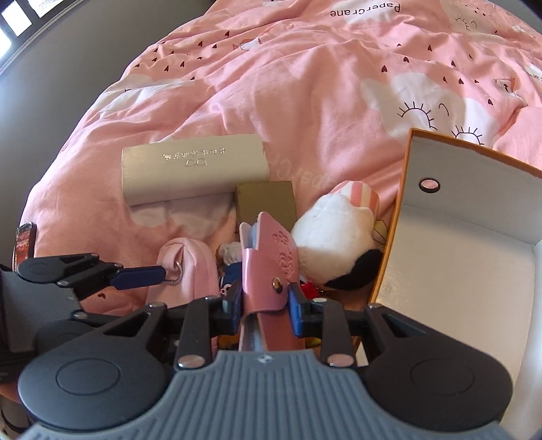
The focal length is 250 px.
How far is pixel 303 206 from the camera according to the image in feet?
0.899

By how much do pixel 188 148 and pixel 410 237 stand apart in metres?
0.255

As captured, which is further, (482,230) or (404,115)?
(404,115)

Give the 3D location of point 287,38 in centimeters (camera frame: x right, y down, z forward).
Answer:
(3.7, -33.0, 35.1)

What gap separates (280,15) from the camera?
440mm

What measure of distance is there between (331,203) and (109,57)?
1.483 metres

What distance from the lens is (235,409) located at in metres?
0.040

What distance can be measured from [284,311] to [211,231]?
6.79 inches

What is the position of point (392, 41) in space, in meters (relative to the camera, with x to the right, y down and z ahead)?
(0.248, -0.365, 0.352)

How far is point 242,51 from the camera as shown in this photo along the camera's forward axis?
0.397m

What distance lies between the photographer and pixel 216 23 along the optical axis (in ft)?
1.640

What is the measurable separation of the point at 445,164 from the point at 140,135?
1.147 ft

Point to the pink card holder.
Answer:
(271, 265)

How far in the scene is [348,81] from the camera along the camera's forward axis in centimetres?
28.6

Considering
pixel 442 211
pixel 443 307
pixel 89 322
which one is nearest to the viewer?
pixel 89 322

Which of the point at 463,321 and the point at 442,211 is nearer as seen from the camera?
the point at 463,321

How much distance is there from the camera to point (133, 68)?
421 mm

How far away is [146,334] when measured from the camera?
2.52 inches
